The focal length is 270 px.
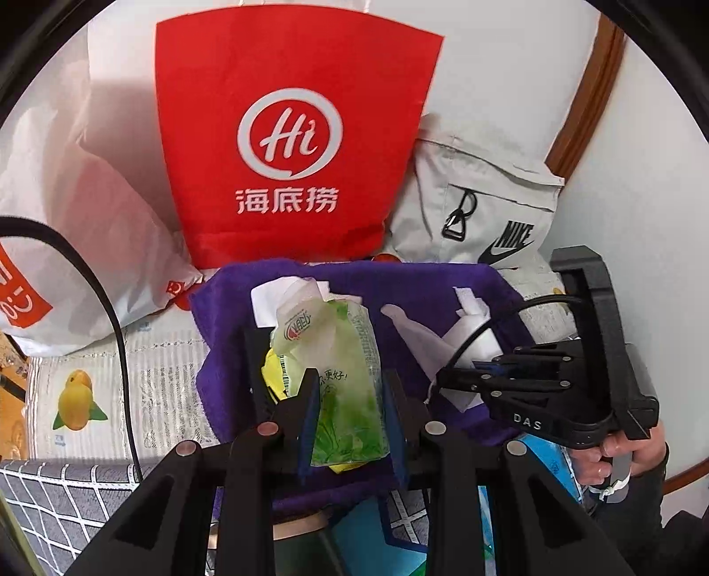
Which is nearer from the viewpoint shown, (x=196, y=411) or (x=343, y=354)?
(x=343, y=354)

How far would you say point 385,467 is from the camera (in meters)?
0.188

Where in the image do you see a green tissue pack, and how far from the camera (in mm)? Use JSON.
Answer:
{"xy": [340, 376], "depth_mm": 112}

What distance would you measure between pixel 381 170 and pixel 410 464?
0.789 feet

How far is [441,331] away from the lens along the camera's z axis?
0.957ft

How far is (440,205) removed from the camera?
0.293m

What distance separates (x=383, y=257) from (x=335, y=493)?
0.934 feet

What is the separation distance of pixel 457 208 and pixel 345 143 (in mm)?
160

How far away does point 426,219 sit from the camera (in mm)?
302

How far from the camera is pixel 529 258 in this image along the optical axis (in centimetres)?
41.5

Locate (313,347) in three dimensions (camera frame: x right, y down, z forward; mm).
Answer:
(-16, 17, 117)

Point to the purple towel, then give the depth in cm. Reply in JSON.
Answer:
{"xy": [426, 287], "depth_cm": 31.4}

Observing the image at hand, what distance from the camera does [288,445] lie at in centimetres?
7.4

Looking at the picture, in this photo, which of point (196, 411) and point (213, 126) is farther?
point (196, 411)

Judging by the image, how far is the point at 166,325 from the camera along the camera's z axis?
23.4 centimetres

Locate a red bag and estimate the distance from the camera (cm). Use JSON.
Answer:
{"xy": [288, 133], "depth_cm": 18.3}

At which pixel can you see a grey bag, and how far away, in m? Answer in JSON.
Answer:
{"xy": [488, 198], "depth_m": 0.284}

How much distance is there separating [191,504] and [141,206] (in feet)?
0.834

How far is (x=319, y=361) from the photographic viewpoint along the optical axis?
115 mm

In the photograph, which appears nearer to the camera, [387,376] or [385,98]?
[387,376]

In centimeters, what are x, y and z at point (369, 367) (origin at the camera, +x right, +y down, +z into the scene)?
(0.8, 2.6, 11.7)
